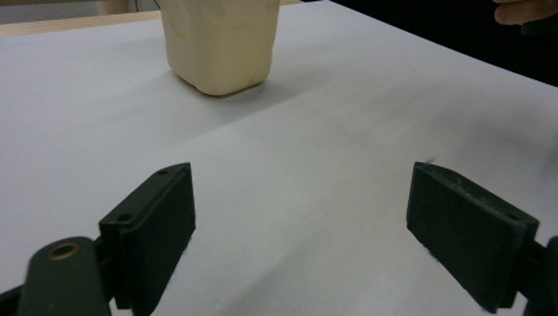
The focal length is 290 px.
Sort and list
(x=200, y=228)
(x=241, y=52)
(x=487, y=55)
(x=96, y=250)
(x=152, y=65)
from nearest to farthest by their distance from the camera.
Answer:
(x=96, y=250), (x=200, y=228), (x=241, y=52), (x=152, y=65), (x=487, y=55)

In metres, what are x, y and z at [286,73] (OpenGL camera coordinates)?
(0.010, 0.097, -0.328)

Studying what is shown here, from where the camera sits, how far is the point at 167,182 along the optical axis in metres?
0.08

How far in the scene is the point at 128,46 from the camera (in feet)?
1.05

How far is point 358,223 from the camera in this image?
0.18 metres

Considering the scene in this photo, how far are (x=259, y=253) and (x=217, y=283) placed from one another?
1.07 inches

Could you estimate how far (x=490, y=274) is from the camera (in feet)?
0.23

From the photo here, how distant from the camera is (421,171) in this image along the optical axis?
0.09 m

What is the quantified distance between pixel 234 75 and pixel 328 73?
13.9 cm

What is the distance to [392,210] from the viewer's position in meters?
0.19

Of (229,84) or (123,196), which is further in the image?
(229,84)

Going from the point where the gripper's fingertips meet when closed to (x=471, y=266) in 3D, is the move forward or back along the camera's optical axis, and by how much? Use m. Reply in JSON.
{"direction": "back", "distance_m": 0.037}

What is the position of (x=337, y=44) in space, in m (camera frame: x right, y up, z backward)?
(0.089, 0.170, -0.425)

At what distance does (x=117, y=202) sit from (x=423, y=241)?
0.16m

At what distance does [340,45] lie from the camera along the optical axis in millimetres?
420

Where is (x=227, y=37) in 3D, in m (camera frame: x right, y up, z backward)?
(-0.040, 0.094, -0.222)

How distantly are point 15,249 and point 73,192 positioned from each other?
3.8 centimetres

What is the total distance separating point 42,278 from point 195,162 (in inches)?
5.87

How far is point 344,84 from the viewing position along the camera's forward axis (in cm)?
32.7

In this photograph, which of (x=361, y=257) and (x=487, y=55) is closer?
(x=361, y=257)

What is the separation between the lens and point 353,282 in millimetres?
152

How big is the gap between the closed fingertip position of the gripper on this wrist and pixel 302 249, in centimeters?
6.7

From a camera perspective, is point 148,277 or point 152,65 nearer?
point 148,277

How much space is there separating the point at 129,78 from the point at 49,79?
0.212 feet

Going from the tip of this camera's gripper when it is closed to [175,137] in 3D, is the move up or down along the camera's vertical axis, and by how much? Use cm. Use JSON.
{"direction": "up", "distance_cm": 2.2}

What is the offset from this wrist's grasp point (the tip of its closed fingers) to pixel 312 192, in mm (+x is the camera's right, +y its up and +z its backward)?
(13, -18, -83)

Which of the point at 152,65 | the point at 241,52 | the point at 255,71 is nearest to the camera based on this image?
the point at 241,52
